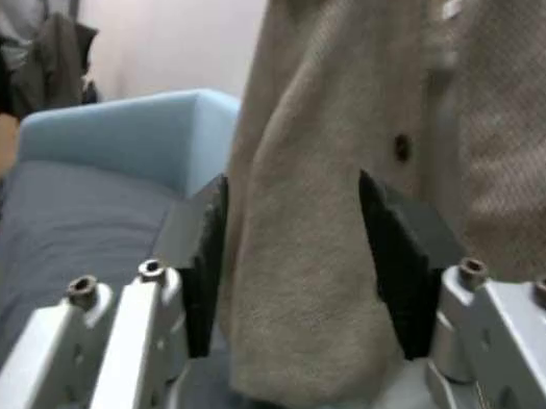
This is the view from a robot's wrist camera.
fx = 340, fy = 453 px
Q: Which sits in front relative to the camera, point (81, 154) or point (52, 31)?
A: point (81, 154)
Q: Can you estimate how far point (81, 154) is from point (185, 125) in centimetres? Round it. Spell it out.
A: forty centimetres
Q: What distance is point (58, 71) from the camera at in centimetres? Round it. Spell it out.
A: one hundred fifty-six centimetres
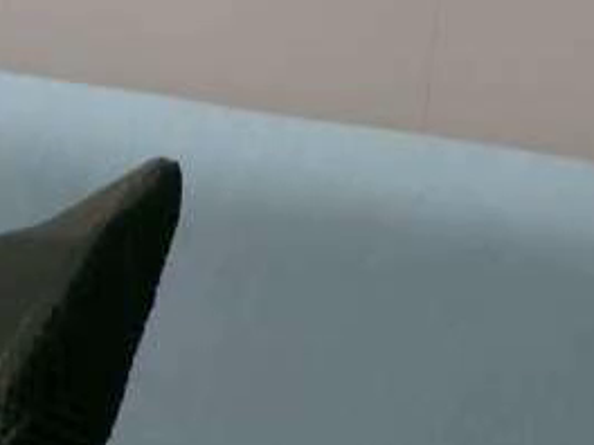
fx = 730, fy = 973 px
Q: Can you estimate how far point (277, 405) is from point (86, 124) in centimetres? Round it. Spell it out.
A: twenty-one centimetres
Q: What distance is point (277, 405) from the camera at in centimetres? Round it. Spell it out.
A: fifty-seven centimetres
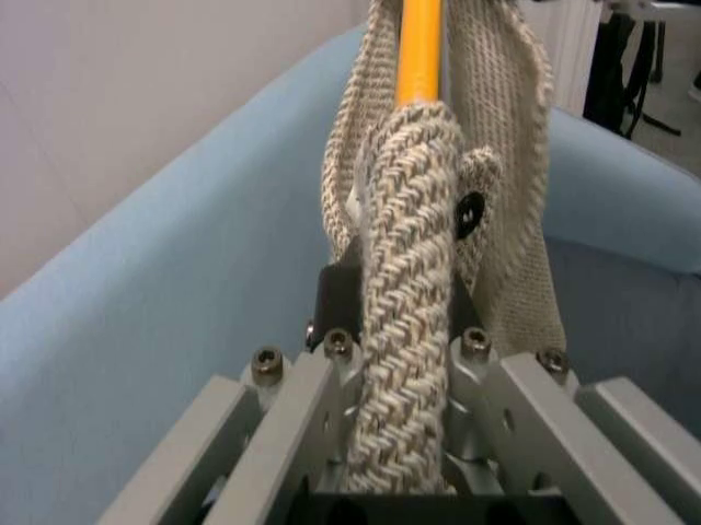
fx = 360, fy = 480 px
Q: Can you estimate how far point (658, 378) is from point (688, 211) in centimetres? Round it. Spell it out.
A: twenty-three centimetres
Q: What distance is point (55, 312) from the camera at in centimetres? Round it. Spell it out.
A: forty centimetres
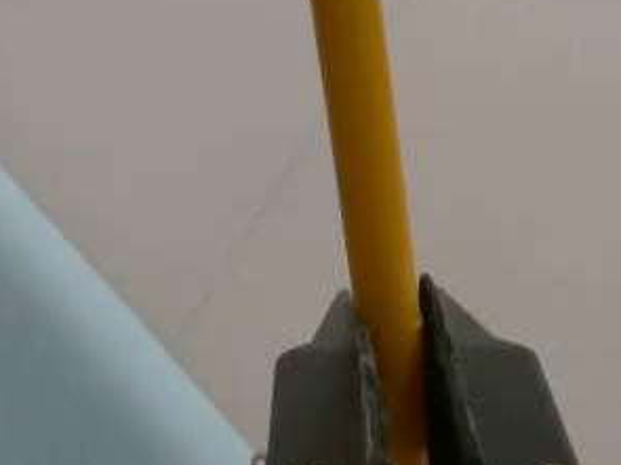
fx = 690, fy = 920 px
Q: Can you estimate how far point (99, 59) is from point (318, 291) in centimetres? Round it. Spell it out.
A: twenty-seven centimetres
Q: What distance is point (609, 243) from the camera at in centimetres? Round it. Spell it out.
A: fifty-nine centimetres
